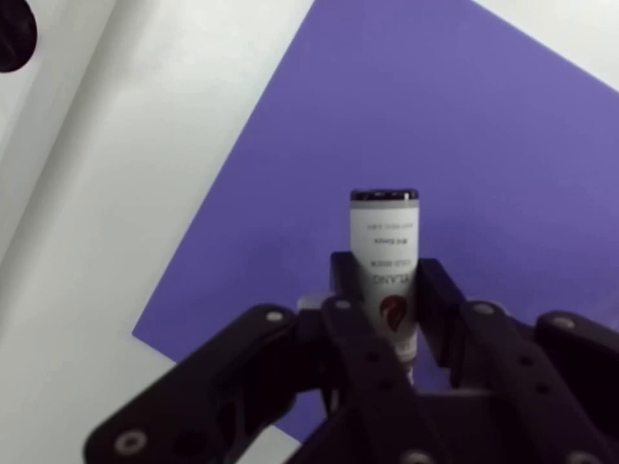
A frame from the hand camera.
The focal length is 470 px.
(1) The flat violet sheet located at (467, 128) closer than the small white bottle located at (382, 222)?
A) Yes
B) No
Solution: B
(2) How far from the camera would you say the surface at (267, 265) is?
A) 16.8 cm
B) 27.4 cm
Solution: B
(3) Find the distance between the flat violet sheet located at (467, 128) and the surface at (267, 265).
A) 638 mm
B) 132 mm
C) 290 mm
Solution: B
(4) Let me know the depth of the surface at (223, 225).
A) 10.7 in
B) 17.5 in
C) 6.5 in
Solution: A
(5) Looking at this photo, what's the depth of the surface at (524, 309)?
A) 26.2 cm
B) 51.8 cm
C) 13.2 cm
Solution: A
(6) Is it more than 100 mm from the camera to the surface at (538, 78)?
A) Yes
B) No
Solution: A
